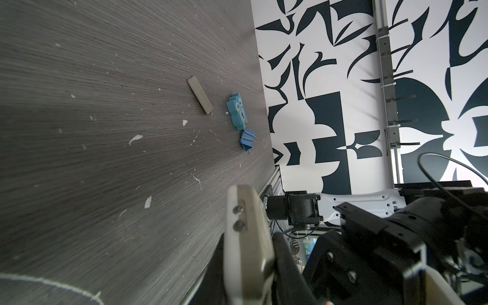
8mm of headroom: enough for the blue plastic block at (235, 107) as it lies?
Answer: No
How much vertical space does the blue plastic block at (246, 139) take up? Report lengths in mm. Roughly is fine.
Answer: Approx. 22mm
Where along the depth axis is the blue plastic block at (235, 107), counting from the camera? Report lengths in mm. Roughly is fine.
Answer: Approx. 365mm
